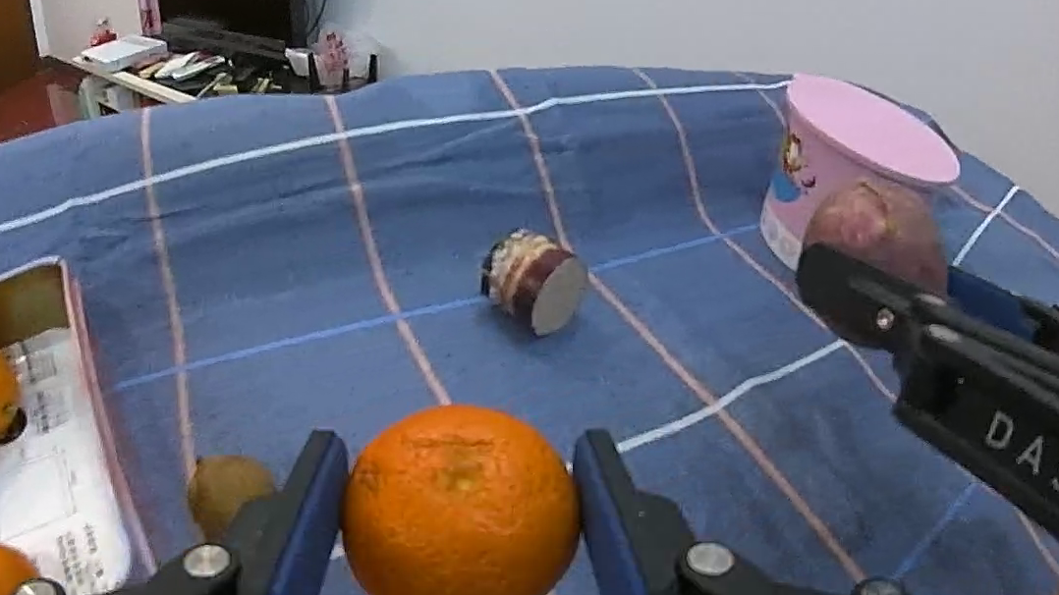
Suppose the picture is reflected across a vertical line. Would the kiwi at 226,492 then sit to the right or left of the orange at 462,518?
right

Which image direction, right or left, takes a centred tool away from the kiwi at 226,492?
right

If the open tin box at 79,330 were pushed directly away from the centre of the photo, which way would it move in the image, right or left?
left

